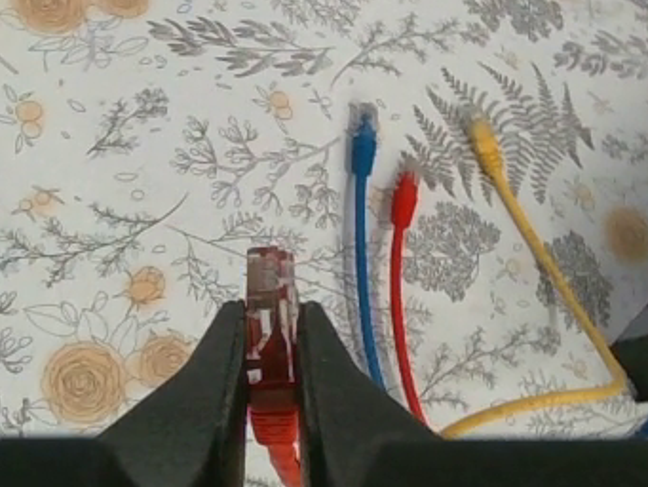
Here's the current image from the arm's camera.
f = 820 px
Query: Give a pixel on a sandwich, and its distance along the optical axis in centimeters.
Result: No sandwich visible.
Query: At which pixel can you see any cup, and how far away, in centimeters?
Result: Cup not found.
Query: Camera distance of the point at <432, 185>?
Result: About 49.5 cm.
